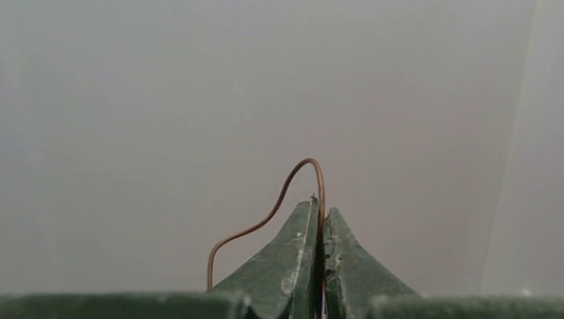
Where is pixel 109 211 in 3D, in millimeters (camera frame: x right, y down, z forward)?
(-236, 71, 653)

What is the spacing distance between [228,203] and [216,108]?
0.151 m

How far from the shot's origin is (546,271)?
0.838m

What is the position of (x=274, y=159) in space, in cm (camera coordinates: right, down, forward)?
(-0.9, 0.0, 71.8)

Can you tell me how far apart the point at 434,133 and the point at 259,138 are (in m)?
0.330

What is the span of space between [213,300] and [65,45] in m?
0.619

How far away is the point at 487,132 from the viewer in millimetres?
851

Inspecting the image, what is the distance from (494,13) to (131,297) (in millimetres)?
861

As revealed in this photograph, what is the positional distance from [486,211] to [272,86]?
0.550 m

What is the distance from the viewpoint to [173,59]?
0.621 meters

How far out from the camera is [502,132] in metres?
0.865

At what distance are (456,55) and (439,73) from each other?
0.147 feet

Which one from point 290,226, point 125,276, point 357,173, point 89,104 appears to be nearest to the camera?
point 290,226

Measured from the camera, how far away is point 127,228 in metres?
0.671

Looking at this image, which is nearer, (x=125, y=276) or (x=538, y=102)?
(x=125, y=276)

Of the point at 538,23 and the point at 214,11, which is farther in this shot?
the point at 538,23

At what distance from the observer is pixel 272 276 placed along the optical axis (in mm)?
88

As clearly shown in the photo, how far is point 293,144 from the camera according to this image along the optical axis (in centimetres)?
72.1

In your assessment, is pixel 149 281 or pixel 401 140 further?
pixel 401 140

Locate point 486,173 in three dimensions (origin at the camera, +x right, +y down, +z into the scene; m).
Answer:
(0.414, 0.028, 0.886)

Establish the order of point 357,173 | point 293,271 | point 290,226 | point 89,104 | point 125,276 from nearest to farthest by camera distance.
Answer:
point 293,271
point 290,226
point 89,104
point 125,276
point 357,173

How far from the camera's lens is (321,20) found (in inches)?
26.19

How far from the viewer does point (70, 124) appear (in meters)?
0.605
